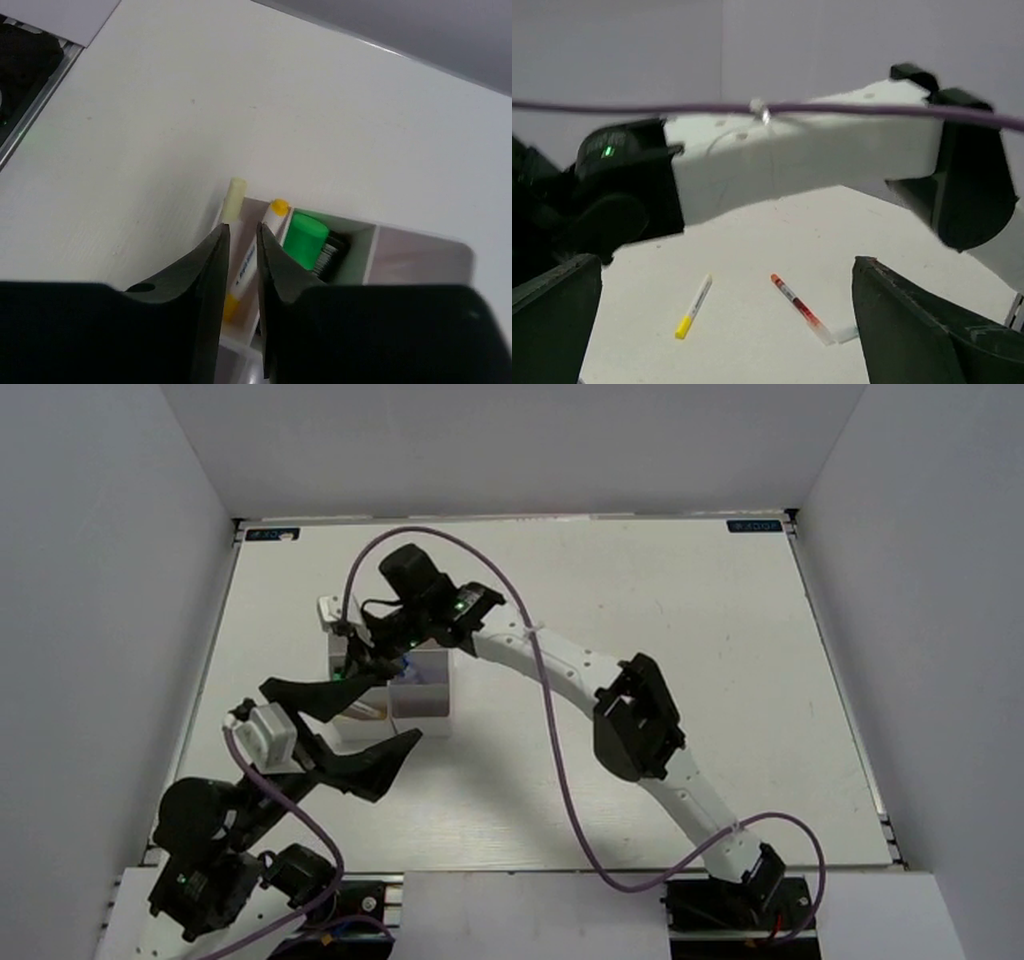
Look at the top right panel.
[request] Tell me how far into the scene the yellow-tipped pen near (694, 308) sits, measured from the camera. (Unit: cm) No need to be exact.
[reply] ~60 cm.
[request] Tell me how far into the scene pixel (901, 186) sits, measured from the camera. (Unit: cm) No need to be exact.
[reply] ~36 cm.
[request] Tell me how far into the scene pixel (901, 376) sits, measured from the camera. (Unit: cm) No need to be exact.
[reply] ~10 cm.
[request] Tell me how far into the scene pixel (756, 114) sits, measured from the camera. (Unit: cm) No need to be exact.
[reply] ~30 cm.
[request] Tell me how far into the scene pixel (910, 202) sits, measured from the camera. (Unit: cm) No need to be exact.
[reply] ~36 cm.
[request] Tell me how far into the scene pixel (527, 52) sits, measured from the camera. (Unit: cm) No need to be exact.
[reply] ~70 cm.
